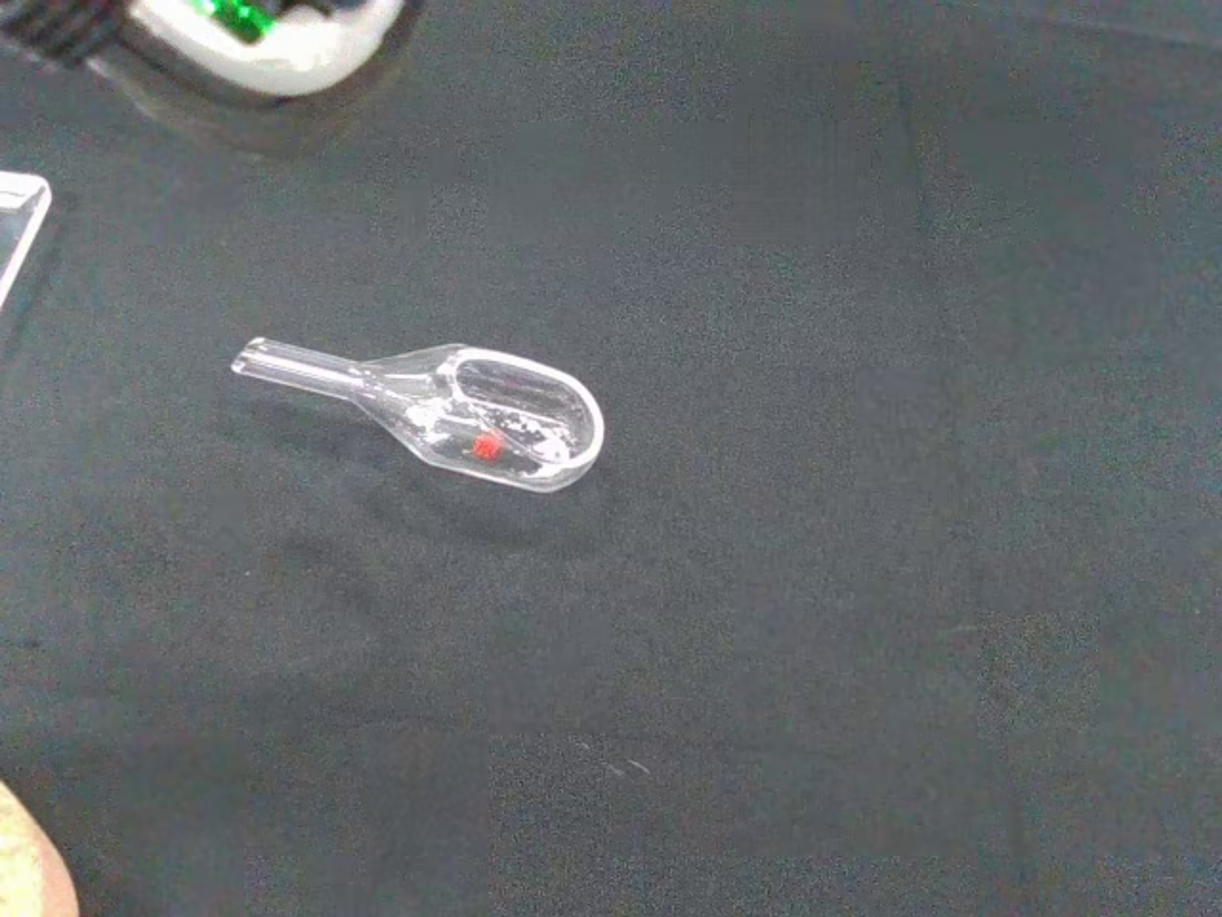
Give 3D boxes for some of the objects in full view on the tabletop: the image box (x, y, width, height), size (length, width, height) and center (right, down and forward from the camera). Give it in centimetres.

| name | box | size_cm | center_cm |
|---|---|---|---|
| clear plastic scoop | [233, 338, 370, 155] | [10.8, 3.2, 1.6] | [-5.7, -1.7, 34.0] |

